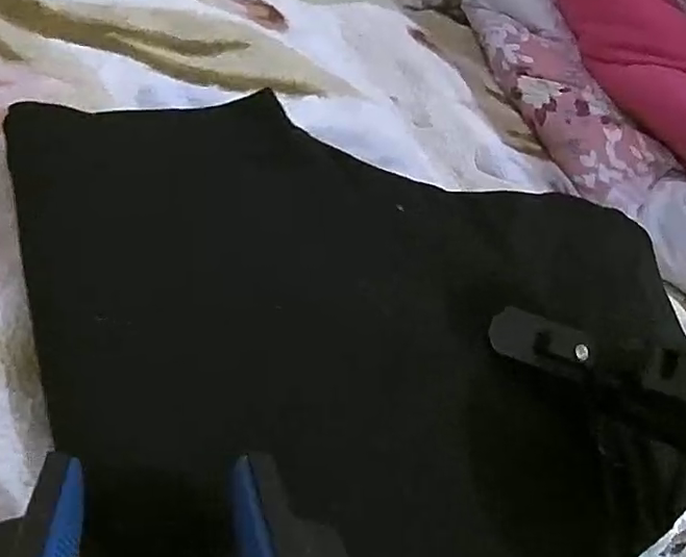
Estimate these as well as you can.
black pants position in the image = (319,379)
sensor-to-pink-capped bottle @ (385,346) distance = Not visible
